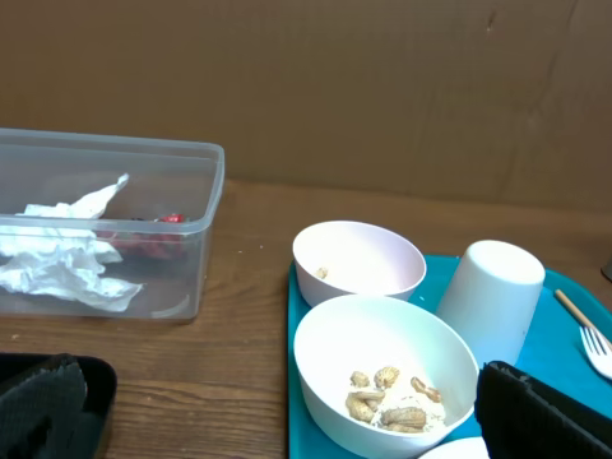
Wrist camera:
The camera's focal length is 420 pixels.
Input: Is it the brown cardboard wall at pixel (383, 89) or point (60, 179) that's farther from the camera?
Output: the brown cardboard wall at pixel (383, 89)
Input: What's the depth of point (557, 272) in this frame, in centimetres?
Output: 44.9 cm
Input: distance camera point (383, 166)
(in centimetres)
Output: 61.8 cm
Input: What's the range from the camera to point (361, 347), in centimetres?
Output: 31.1 cm
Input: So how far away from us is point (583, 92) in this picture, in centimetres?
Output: 57.9 cm
